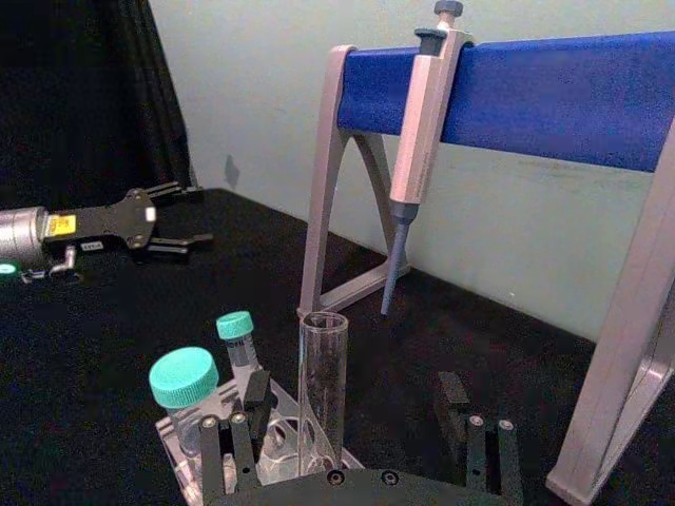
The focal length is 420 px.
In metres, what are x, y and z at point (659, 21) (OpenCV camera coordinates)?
(0.228, -0.163, 0.290)

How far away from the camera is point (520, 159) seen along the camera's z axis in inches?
15.79

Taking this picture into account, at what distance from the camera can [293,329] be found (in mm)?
454

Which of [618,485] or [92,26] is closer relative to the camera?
[618,485]

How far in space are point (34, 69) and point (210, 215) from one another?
0.457 meters

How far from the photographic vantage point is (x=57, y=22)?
2.669 feet

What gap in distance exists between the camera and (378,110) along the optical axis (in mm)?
353

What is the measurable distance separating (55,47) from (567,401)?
103.9 centimetres

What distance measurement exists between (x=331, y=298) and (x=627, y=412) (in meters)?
0.290

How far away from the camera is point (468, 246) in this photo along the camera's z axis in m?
0.483

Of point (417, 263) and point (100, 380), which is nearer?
point (100, 380)

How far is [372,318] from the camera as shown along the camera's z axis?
0.464 m

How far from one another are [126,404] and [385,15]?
0.476 meters

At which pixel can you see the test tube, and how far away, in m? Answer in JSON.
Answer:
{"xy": [324, 390], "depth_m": 0.154}

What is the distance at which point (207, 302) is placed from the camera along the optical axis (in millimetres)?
518

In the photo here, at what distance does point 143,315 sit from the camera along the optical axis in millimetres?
496

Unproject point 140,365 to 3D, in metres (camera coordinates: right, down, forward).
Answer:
(-0.195, 0.112, 0.414)

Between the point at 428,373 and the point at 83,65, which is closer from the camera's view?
the point at 428,373
